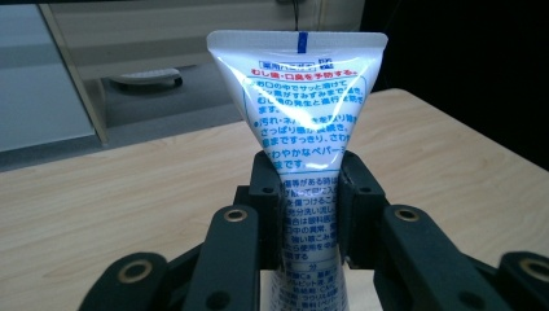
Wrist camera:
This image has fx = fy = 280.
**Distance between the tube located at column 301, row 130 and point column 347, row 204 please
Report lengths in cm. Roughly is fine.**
3

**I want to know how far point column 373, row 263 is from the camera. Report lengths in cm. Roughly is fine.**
8

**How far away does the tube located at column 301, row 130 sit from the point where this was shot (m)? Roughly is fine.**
0.09

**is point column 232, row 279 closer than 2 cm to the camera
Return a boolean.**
False

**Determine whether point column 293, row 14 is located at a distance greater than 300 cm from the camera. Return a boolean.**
False

